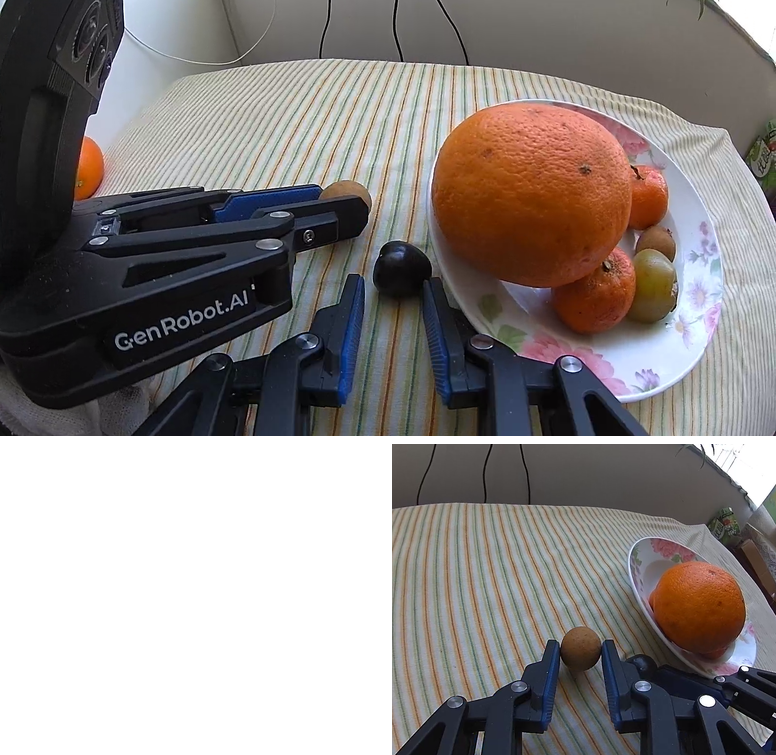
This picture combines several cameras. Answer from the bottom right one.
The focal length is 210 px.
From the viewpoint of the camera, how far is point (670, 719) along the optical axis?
0.060m

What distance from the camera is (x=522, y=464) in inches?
12.56

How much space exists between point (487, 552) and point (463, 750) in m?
0.153

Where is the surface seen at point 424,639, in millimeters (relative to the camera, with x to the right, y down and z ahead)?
(-98, 26, 103)

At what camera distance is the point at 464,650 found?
0.365 ft

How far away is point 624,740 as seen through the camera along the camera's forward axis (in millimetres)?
109

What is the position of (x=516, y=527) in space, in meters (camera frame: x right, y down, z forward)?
(-0.068, -0.072, 0.199)

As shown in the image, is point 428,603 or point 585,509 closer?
point 428,603

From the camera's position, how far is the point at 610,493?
18.20 inches

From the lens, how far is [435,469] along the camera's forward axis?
233 millimetres

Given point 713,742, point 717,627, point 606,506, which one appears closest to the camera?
point 713,742

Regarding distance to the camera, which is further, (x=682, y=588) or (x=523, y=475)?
(x=523, y=475)

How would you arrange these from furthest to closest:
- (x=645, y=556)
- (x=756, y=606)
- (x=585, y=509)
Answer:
1. (x=756, y=606)
2. (x=585, y=509)
3. (x=645, y=556)

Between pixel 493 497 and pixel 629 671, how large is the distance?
0.384 metres

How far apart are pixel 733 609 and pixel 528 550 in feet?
0.561

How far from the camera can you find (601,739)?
106mm

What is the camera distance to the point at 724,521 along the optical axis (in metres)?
0.696

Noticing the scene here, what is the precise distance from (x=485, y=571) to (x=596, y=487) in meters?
0.380

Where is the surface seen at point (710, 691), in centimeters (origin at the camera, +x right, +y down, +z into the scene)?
(7.7, 5.7, 10.4)

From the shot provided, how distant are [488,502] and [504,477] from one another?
2.24 inches

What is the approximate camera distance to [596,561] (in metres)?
0.209

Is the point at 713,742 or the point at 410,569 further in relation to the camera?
the point at 410,569

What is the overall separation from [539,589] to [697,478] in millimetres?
644
